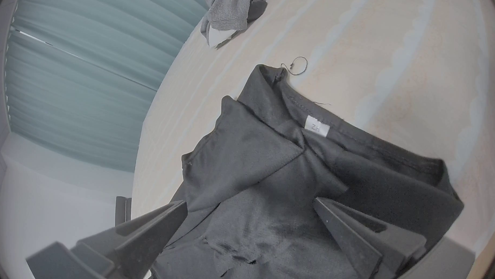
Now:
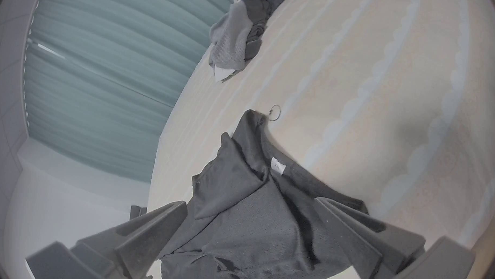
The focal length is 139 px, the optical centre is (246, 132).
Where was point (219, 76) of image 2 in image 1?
[215, 41]
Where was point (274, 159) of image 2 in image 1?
[310, 118]
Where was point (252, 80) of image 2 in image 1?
[259, 38]
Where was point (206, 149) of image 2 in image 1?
[198, 123]
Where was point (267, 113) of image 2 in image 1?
[288, 67]
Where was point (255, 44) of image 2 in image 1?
[259, 4]
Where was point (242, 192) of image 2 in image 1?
[262, 170]
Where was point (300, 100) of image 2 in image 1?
[334, 49]
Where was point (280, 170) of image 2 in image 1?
[322, 133]
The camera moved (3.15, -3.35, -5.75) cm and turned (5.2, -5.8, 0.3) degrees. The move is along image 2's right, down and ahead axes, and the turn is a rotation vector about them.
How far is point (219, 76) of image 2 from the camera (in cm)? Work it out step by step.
In image 1: (215, 41)
Lens distortion: too large to triangulate
Depth by eye: about 37.4 cm
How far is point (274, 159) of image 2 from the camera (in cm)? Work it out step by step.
In image 1: (310, 118)
Lens distortion: small
Without the rotation = (310, 118) rotated by (-5.2, 5.8, -0.3) degrees = (328, 130)
Shift in x = 328 - 274 = 54 px
Pixels from centre = 328 - 246 = 82 px
Depth = (focal length * move right - pixels from centre * move ahead) / shift = (139 * 3.15 - 82 * (-5.75)) / 54 = (437.85 - (-471.5)) / 54 = 909.35 / 54 = 16.8 cm
